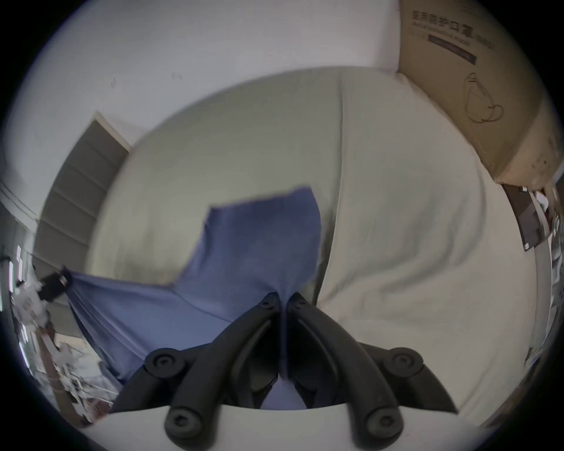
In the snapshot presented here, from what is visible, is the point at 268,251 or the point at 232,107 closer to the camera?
the point at 268,251

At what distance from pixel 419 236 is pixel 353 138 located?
0.189 meters

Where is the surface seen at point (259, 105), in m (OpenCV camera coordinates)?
(-0.061, -0.320, 0.367)

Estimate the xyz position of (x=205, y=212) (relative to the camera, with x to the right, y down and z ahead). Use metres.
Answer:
(-0.127, -0.022, 0.259)

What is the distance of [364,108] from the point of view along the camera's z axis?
10.85 inches

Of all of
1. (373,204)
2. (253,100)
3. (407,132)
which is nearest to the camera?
(373,204)

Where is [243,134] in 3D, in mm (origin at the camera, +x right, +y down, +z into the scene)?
(-82, -199, 322)

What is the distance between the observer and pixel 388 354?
4.5cm

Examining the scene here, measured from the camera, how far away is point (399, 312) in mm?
139

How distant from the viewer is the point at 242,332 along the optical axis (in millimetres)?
66

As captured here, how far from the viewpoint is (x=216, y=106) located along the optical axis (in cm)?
45.3

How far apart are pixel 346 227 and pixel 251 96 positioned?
1.616 ft

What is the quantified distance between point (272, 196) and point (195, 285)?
0.170 m

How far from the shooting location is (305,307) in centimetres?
8.7

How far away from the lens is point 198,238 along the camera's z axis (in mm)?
240

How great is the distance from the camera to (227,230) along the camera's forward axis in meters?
0.229

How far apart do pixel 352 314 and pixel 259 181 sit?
0.222 metres

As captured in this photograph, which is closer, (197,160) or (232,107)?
(197,160)

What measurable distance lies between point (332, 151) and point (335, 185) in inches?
2.74

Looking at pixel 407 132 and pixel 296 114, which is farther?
pixel 296 114

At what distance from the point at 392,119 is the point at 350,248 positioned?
0.972 feet

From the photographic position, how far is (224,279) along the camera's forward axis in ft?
0.663

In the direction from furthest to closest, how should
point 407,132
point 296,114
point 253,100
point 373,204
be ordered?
1. point 253,100
2. point 296,114
3. point 407,132
4. point 373,204
